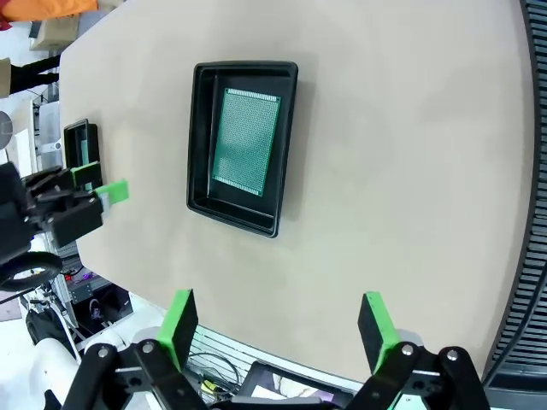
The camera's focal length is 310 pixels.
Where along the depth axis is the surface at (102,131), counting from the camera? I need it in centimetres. 53.1 cm
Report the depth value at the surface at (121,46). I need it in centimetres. 44.9 cm
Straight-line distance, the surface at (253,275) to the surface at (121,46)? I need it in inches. 18.1 in
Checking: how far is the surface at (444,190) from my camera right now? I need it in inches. 10.2 in
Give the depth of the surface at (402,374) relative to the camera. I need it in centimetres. 8.6 cm
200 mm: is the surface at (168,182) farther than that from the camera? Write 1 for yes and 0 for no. 1
